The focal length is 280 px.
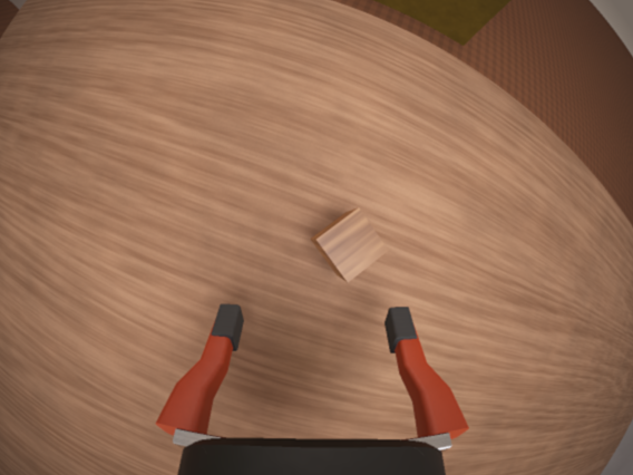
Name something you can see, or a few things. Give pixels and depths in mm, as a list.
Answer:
- block [349,244]: 134 mm

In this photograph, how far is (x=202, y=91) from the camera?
148mm

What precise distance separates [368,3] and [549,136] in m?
1.343

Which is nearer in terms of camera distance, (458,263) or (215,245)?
(215,245)

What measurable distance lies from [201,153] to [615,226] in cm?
43.7

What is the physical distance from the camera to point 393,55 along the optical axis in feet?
0.542

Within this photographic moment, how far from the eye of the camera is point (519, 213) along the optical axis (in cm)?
17.9

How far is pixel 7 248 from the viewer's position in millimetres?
125

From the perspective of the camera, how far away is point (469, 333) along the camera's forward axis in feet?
0.569

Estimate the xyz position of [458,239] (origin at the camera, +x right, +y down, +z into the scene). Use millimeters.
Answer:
(93, 1, 171)

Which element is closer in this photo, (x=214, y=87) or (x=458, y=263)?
(x=214, y=87)

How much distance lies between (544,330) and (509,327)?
53 millimetres

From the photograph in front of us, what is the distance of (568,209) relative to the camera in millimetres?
190

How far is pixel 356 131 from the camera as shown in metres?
0.161

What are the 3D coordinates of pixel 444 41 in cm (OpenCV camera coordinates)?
(64.9, -97.8, 109.1)

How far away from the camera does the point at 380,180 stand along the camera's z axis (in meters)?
0.163

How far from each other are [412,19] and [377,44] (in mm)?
1385
